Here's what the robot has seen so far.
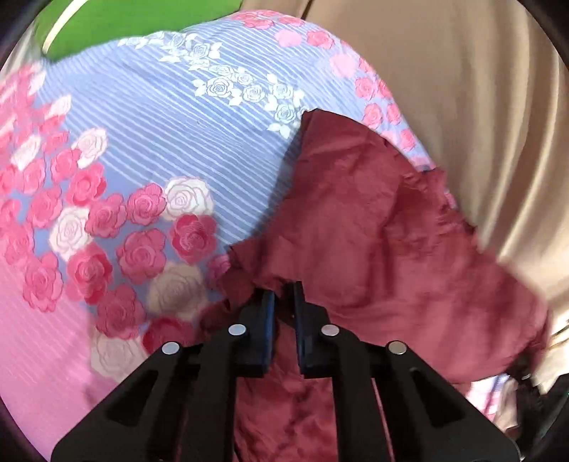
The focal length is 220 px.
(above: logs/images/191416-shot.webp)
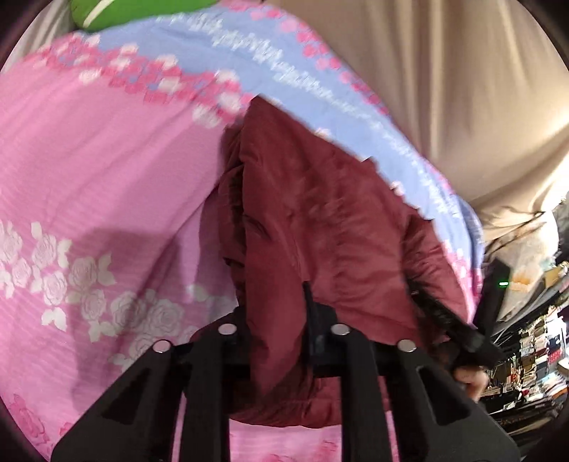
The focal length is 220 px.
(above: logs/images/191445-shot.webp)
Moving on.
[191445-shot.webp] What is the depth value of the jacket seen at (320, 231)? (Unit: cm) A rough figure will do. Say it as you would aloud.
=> eighteen centimetres
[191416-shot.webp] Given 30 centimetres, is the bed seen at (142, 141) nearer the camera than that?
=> yep
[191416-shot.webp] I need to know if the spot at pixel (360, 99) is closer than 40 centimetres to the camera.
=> yep
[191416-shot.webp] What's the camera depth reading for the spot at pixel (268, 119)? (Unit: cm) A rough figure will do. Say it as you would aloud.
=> nineteen centimetres
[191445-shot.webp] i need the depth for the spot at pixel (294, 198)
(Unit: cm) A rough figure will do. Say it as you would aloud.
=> eighteen centimetres
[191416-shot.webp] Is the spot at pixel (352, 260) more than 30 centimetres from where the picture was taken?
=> nope
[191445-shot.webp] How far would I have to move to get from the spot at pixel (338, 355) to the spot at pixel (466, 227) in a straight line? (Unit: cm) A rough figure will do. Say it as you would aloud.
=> eighty-five centimetres
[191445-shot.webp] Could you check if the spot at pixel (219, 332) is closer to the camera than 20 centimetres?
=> yep
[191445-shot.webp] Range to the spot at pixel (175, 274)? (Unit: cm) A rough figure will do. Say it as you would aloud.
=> fourteen centimetres
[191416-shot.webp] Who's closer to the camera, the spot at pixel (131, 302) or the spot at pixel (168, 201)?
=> the spot at pixel (131, 302)
